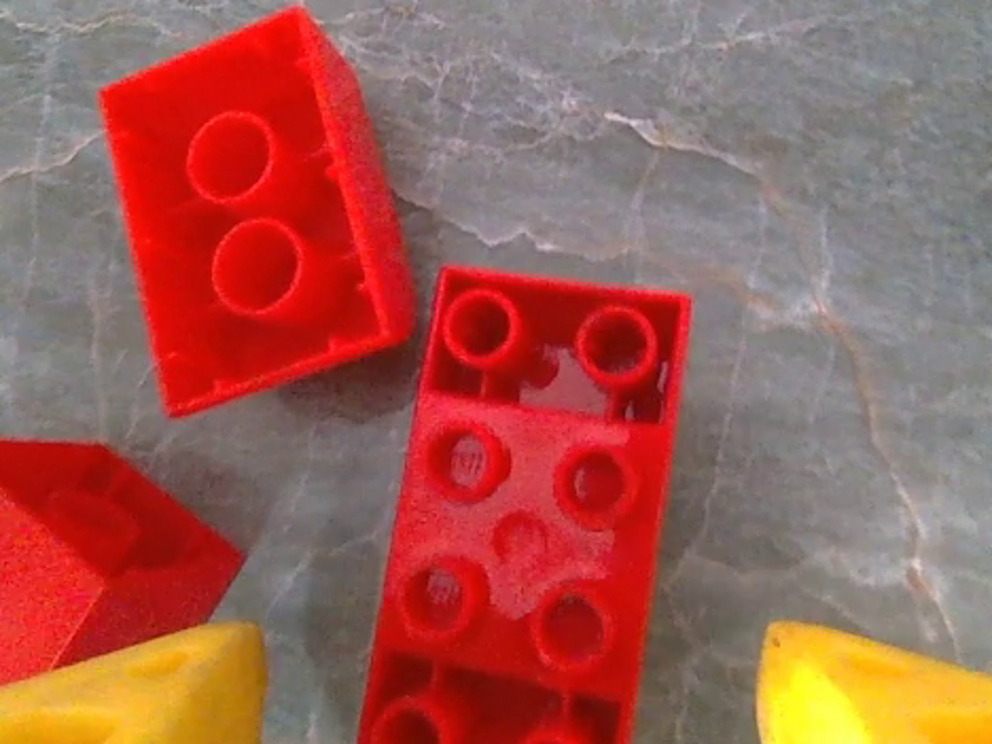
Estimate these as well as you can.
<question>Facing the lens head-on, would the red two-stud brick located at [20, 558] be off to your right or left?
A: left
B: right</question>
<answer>B</answer>
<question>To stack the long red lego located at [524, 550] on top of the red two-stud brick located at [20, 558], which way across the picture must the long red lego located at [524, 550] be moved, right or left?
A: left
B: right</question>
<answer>A</answer>
